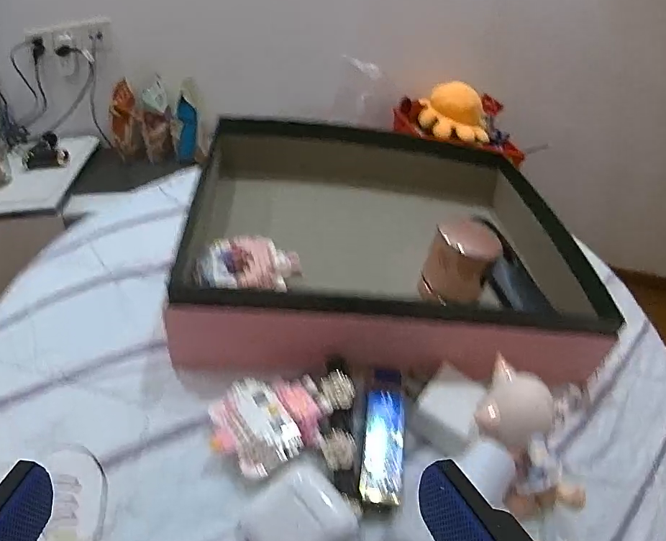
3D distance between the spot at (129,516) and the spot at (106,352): 103 mm
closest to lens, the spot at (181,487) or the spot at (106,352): the spot at (181,487)
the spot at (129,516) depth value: 159 mm
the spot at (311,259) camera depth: 321 mm
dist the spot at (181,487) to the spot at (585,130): 1643 mm
